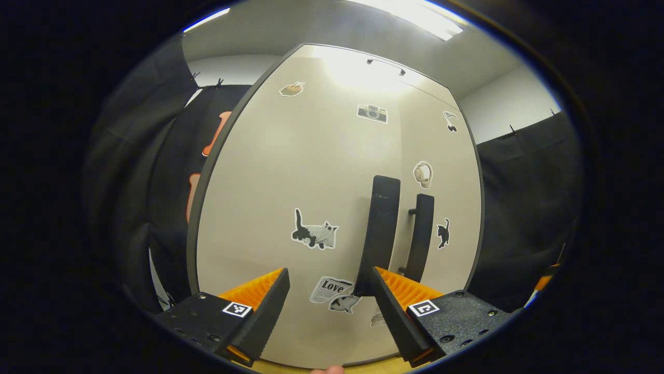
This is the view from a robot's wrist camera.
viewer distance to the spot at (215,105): 0.68 meters
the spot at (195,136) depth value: 0.61 meters
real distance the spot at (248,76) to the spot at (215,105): 0.42 meters
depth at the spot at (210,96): 0.68 meters
